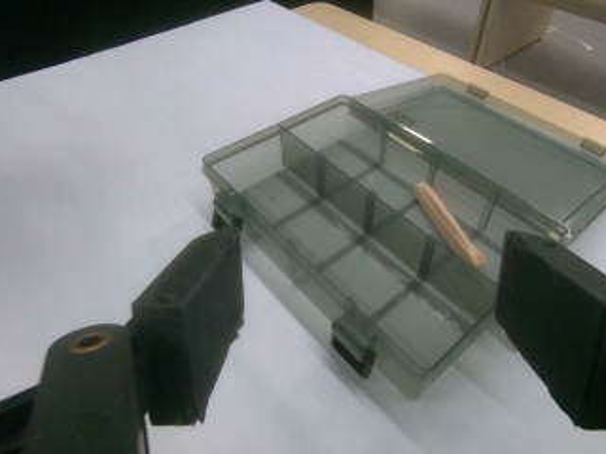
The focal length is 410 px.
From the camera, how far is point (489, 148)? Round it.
33 cm
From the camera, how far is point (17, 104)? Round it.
41 cm
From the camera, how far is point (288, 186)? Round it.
32 cm
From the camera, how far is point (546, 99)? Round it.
43 cm
